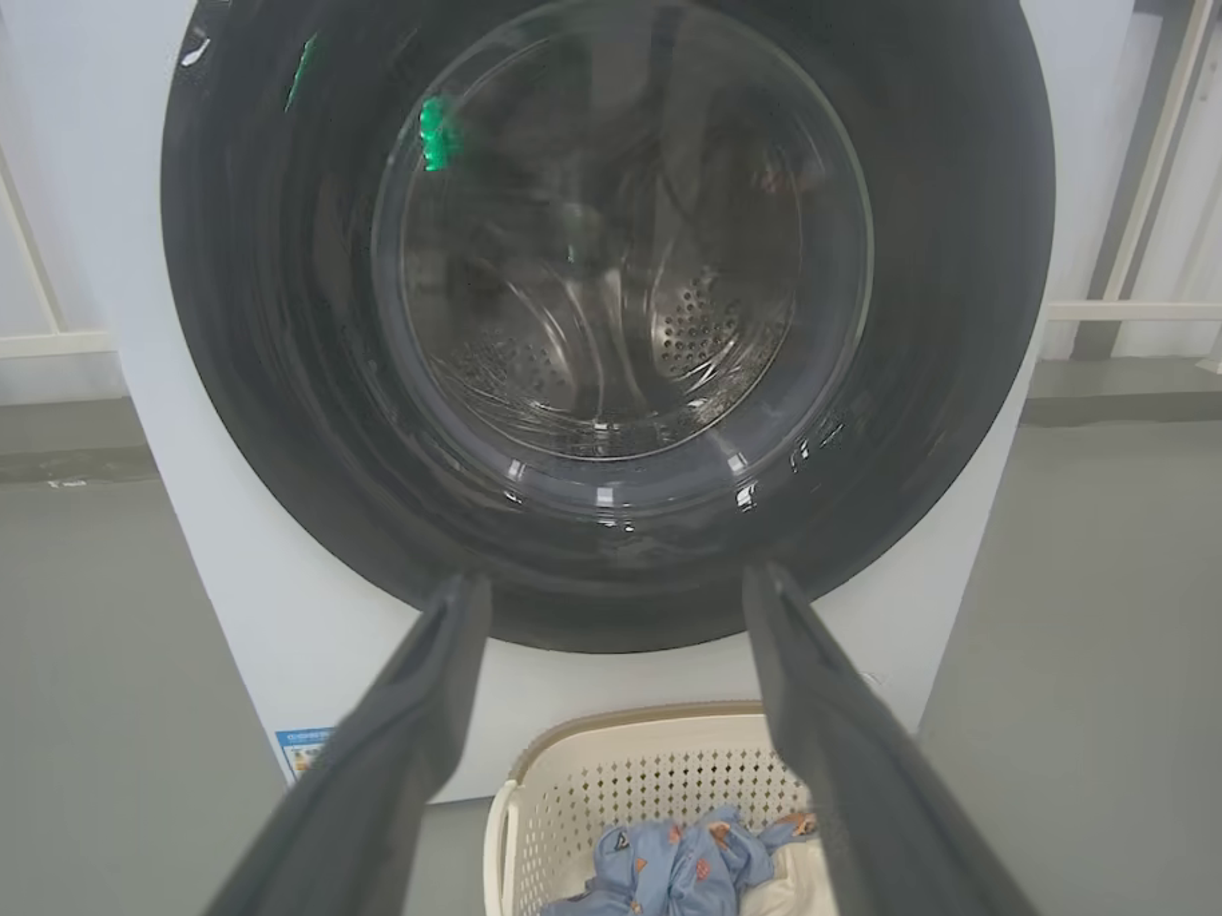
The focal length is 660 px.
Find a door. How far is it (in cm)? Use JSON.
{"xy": [608, 587], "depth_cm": 46.2}
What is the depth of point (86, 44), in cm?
29.4
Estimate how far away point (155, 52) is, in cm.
30.1
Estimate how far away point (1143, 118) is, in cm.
129.0
